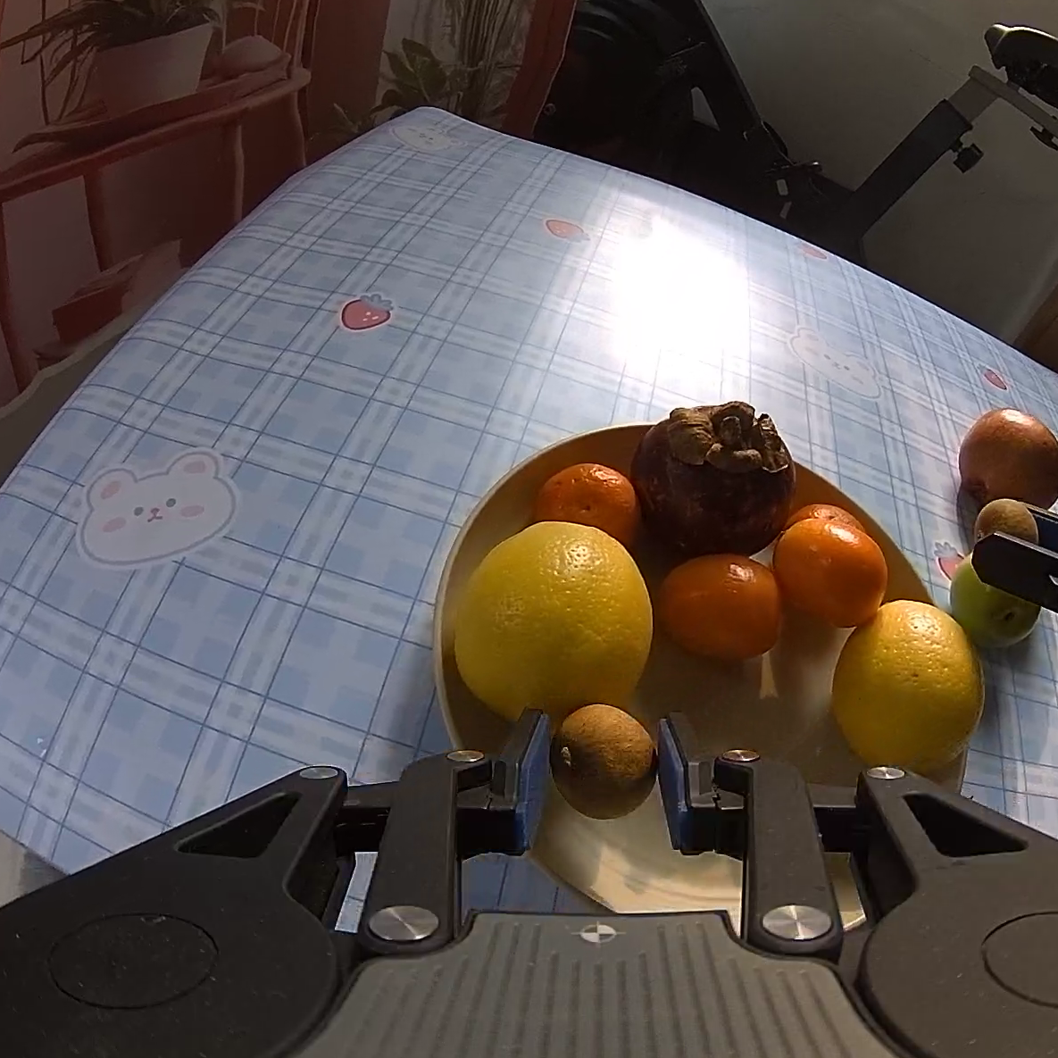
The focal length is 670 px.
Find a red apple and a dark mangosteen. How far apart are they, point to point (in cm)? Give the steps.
Red apple: pixel (1013, 457), depth ≈ 30.6 cm
Dark mangosteen: pixel (712, 482), depth ≈ 21.6 cm
Difference in the image plane ≈ 18.8 cm
Depth difference = 30.6 − 21.6 = 9.0 cm
Total distance = √(difference in the image plane² + depth difference²) = √(18.8² + 9.0²) = 20.8 cm
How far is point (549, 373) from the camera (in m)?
0.300
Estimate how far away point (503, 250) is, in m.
0.350
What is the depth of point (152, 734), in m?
0.168
